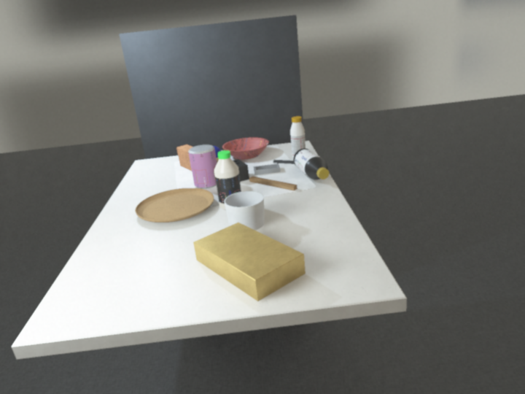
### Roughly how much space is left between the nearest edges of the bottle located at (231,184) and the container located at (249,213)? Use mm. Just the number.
54

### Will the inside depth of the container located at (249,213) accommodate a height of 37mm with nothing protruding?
yes

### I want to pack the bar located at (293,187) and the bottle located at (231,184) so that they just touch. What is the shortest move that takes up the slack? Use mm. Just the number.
114

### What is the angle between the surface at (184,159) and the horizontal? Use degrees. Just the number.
90

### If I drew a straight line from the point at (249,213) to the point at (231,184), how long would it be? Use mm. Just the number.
143

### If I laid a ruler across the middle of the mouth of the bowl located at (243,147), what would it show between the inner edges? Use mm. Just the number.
149

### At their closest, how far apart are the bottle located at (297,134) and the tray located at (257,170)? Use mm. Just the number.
82

